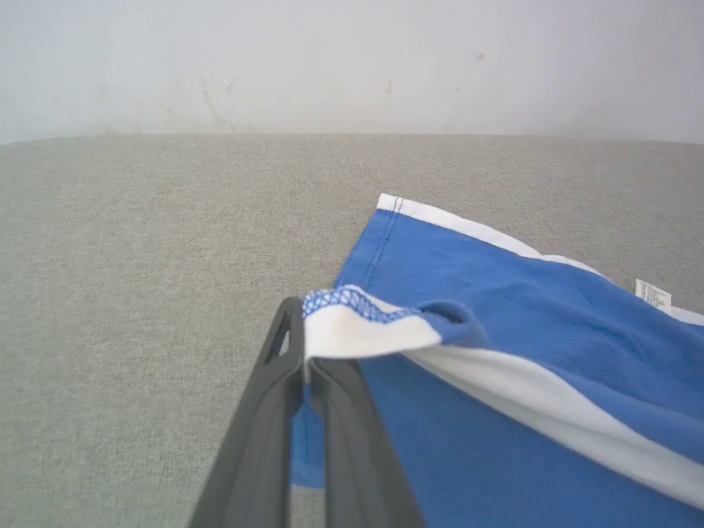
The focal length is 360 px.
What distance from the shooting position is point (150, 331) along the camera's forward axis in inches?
9.08

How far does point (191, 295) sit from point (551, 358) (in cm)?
24.7

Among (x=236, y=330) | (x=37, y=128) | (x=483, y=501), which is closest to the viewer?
(x=483, y=501)

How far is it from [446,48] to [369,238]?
0.36 metres

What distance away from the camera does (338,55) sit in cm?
48.3

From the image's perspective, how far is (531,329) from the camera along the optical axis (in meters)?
0.26

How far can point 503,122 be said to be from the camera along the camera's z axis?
621 mm

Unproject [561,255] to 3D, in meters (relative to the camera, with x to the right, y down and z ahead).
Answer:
(0.180, -0.007, 0.327)

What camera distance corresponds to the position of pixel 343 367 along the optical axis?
8.0 centimetres

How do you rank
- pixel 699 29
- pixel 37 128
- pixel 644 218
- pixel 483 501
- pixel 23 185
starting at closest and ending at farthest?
1. pixel 483 501
2. pixel 23 185
3. pixel 644 218
4. pixel 37 128
5. pixel 699 29

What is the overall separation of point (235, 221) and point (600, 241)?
333 mm

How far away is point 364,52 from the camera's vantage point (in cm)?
48.7

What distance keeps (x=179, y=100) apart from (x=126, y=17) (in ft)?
0.38

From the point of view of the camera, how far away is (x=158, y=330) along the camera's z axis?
23.2 cm

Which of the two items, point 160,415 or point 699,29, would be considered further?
point 699,29

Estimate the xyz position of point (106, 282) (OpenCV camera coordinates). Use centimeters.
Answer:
(-18.1, 1.4, 25.0)

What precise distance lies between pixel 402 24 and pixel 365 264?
0.37 metres

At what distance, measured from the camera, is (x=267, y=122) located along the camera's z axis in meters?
0.55

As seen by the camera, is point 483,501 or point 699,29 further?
point 699,29

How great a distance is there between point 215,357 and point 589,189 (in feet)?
1.36

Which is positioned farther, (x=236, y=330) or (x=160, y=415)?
(x=236, y=330)

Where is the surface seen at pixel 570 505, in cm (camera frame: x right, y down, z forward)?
(11.7, 13.0, 20.1)

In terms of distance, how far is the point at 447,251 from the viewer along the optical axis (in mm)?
304
